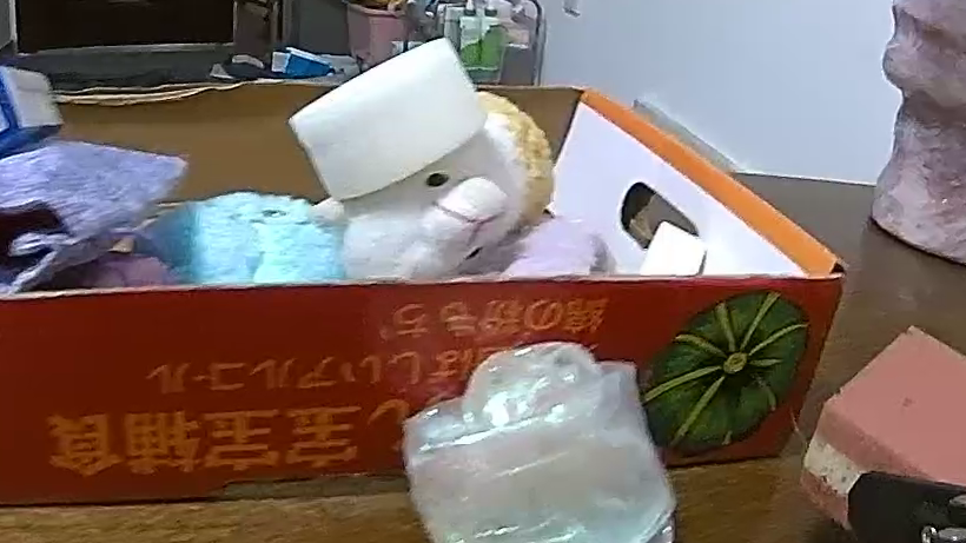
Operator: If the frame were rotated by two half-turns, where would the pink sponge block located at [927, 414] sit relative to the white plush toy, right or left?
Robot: right
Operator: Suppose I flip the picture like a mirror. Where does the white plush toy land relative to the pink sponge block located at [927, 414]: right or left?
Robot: right
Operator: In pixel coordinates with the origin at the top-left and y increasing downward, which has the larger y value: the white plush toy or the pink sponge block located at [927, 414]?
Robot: the pink sponge block
